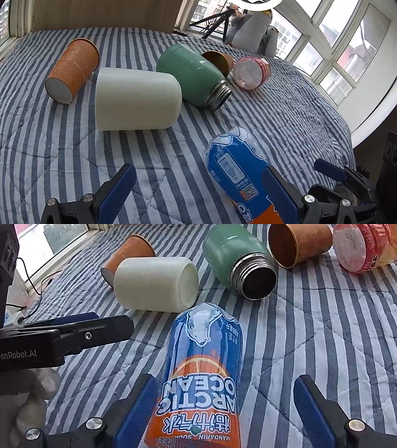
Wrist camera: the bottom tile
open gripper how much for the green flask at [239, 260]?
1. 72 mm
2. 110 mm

1

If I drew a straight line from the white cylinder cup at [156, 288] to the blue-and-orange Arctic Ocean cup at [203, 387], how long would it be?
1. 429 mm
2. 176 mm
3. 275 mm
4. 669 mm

2

